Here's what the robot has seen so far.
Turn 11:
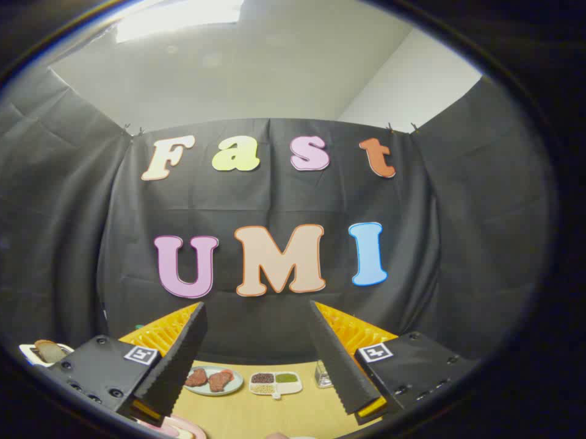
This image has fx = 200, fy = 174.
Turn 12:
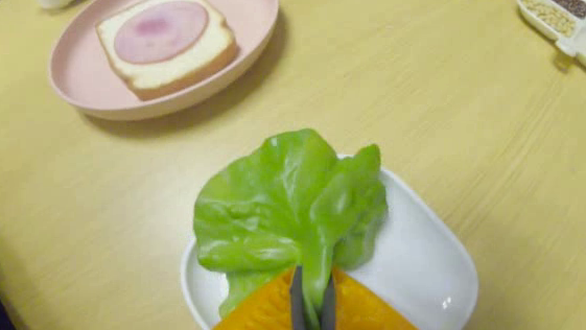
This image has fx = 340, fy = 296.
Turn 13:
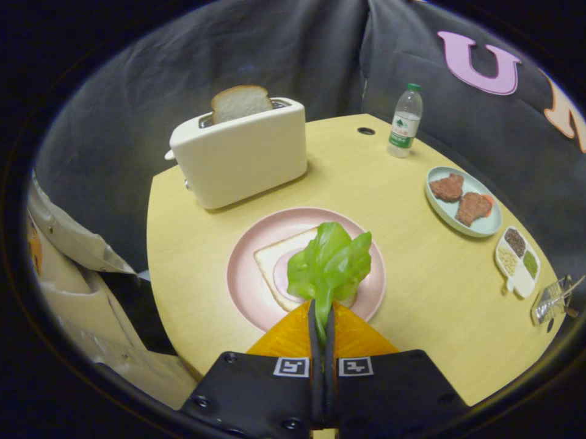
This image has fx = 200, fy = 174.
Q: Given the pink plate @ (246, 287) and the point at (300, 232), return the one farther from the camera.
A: the point at (300, 232)
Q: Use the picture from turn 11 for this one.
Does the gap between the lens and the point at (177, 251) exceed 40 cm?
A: yes
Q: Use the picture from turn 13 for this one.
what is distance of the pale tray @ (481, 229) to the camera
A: ~26.2 cm
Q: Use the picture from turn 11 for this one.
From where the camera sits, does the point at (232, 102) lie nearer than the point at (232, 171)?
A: no
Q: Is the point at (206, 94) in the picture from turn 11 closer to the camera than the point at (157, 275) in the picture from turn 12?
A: no
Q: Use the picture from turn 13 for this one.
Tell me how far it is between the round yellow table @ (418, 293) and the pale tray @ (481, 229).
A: ~21.9 cm
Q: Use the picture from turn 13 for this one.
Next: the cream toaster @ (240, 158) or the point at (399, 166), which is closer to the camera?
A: the cream toaster @ (240, 158)
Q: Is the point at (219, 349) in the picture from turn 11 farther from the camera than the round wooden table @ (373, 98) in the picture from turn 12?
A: yes
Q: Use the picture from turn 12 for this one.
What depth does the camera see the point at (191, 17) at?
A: ~24.7 cm
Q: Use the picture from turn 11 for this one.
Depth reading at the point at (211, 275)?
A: ~68.5 cm
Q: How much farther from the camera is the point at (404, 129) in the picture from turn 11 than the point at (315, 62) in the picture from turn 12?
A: 93.9 cm
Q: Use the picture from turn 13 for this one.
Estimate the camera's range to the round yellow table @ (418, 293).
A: ~23.0 cm
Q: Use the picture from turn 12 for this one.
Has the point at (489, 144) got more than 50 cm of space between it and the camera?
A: no
